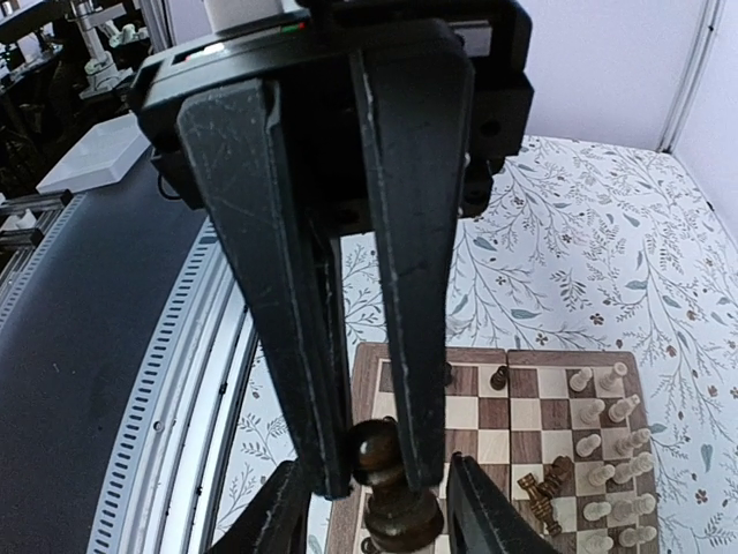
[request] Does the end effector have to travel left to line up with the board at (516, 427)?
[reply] No
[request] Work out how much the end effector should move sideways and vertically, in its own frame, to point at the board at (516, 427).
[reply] Right by 12.5cm, down by 16.3cm
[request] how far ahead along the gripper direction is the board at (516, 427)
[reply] ~15.9cm
